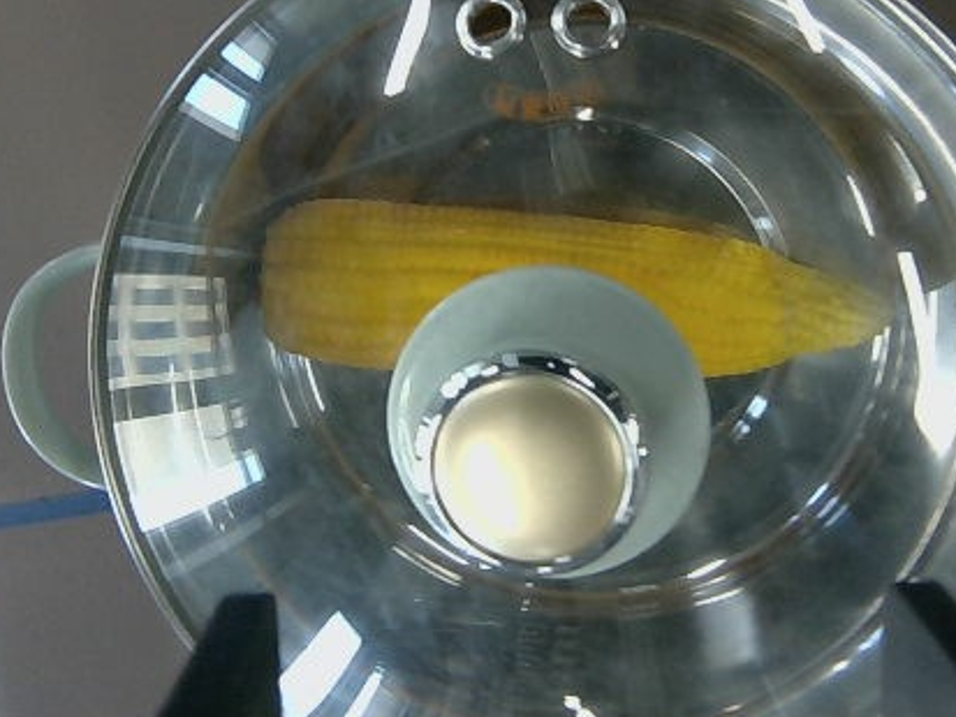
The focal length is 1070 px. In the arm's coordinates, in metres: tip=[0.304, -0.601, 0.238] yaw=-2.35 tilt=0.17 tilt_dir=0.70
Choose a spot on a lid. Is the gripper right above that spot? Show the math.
Lid: at (542, 558)
Going straight down, the gripper lands at: (596, 519)
Error right in the image: about -0.010 m
Error up in the image: about -0.008 m
Image right, in the arm's axes = (cos(yaw), sin(yaw)) = (cos(-2.35), sin(-2.35)) = (-0.703, -0.711)
Image up, in the arm's axes = (-sin(yaw), cos(yaw)) = (0.711, -0.703)
Move = error right * image right + error up * image up = -0.010 * (-0.703, -0.711) + (-0.008) * (0.711, -0.703) = (0.001, 0.013) m
New position = tip + move = (0.304, -0.601) + (0.001, 0.013) = (0.305, -0.588) m
Length of the move = sqrt(0.001^2 + 0.013^2) = 0.013 m
Lined up (within 0.02 m)? 0.013 < 0.02, so yes
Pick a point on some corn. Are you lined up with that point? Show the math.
Corn: at (357, 269)
Going straight down, the gripper lands at: (596, 519)
Error right in the image: about -0.076 m
Error up in the image: about 0.034 m
Image right, in the arm's axes = (cos(yaw), sin(yaw)) = (cos(-2.35), sin(-2.35)) = (-0.703, -0.711)
Image up, in the arm's axes = (-sin(yaw), cos(yaw)) = (0.711, -0.703)
Move = error right * image right + error up * image up = -0.076 * (-0.703, -0.711) + 0.034 * (0.711, -0.703) = (0.078, 0.030) m
New position = tip + move = (0.304, -0.601) + (0.078, 0.030) = (0.382, -0.571) m
Length of the move = sqrt(0.078^2 + 0.030^2) = 0.084 m
Lined up (within 0.02 m)? 0.084 >= 0.02, so no
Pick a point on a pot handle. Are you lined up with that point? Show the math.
Pot handle: at (49, 435)
Going straight down, the gripper lands at: (596, 519)
Error right in the image: about -0.160 m
Error up in the image: about -0.010 m (measured in the arm's xy plane; from this camera angle, the point appears above the landing spot)
Image right, in the arm's axes = (cos(yaw), sin(yaw)) = (cos(-2.35), sin(-2.35)) = (-0.703, -0.711)
Image up, in the arm's axes = (-sin(yaw), cos(yaw)) = (0.711, -0.703)
Move = error right * image right + error up * image up = -0.160 * (-0.703, -0.711) + (-0.010) * (0.711, -0.703) = (0.105, 0.121) m
New position = tip + move = (0.304, -0.601) + (0.105, 0.121) = (0.409, -0.480) m
Length of the move = sqrt(0.105^2 + 0.121^2) = 0.160 m
Lined up (within 0.02 m)? 0.160 >= 0.02, so no
